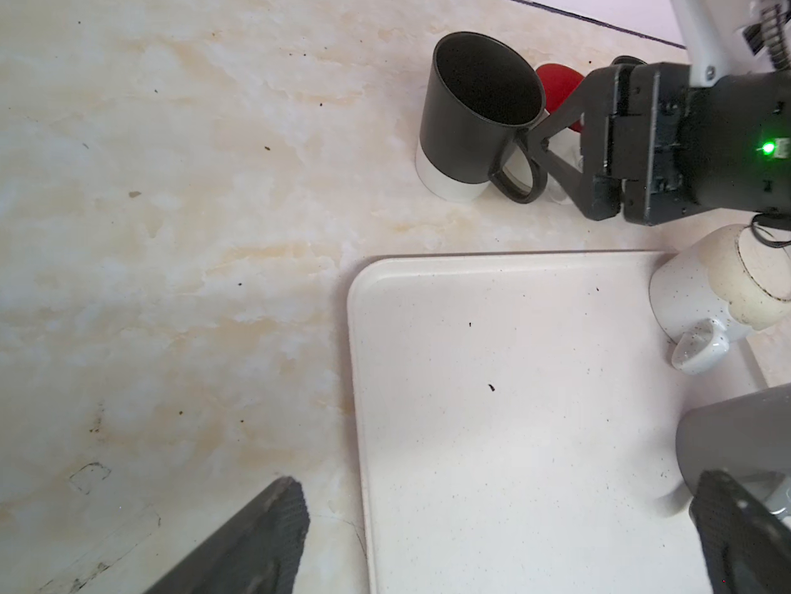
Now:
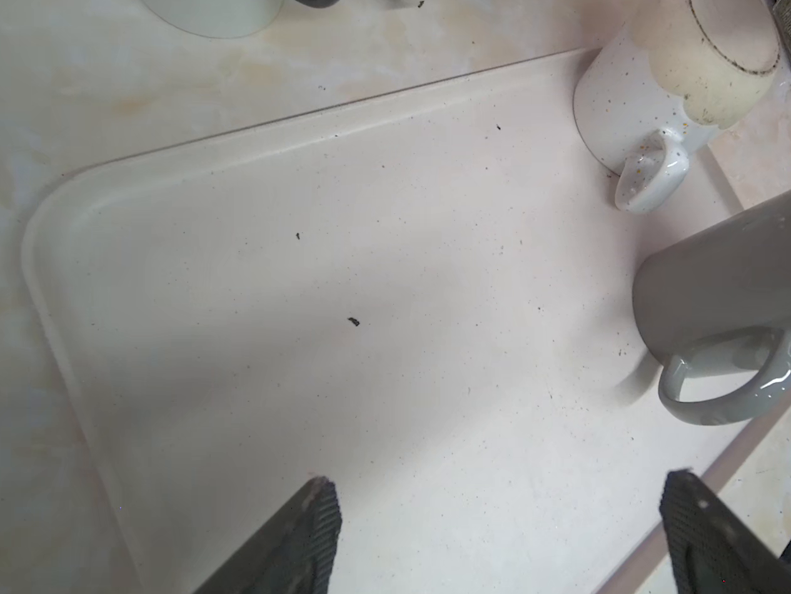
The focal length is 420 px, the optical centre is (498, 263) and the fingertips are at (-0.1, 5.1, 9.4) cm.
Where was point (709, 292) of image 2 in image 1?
[735, 440]
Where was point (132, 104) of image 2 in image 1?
[401, 227]
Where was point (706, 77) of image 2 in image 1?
[744, 294]
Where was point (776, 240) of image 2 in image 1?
[782, 412]
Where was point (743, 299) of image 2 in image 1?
[758, 449]
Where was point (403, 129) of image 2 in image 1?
[539, 276]
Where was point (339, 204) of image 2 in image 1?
[495, 312]
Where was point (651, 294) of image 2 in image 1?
[690, 435]
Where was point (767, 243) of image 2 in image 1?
[776, 412]
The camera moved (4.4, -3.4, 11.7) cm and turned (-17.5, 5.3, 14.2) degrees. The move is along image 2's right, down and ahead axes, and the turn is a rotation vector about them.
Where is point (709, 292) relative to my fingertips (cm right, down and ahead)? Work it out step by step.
Match in image 1: (735, 440)
Lens distortion: small, but non-square pixels can throw off triangulation
Depth by eye ≈ 21.7 cm
Right of the camera = (x - centre x) × depth / focal length = (709 - 498) × 21.7 / 420 = 10.9 cm
Down from the camera = (y - centre y) × depth / focal length = (292 - 263) × 21.7 / 420 = 1.5 cm
Offset = (right, down, depth) - fingertips = (10.9, 1.5, 21.7) - (-0.1, 5.1, 9.4) = (11.0, -3.6, 12.3) cm
Would the fingertips close on that exact spot? no
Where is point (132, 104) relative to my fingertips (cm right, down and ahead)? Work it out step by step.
Match in image 1: (401, 227)
Lens distortion: small
With the camera's turn undone = (401, 227) rotated by (17.5, -5.3, -14.2) degrees = (328, 122)
Parallax in x = 328 - 132 = 196 px
Pixels from centre = 328 - 498 = -170 px
Depth = (focal length × move right - pixels from centre × move ahead) / parallax = (420 × 4.4 - (-170) × 11.7) / 196 = (1848 - (-1989)) / 196 = 3837 / 196 = 19.6 cm
Right of the camera ≈ -17.2 cm
Down from the camera ≈ -6.9 cm
Offset = (right, down, depth) - fingertips = (-17.2, -6.9, 19.6) - (-0.1, 5.1, 9.4) = (-17.1, -12.0, 10.2) cm
Would the fingertips close on that exact spot? no
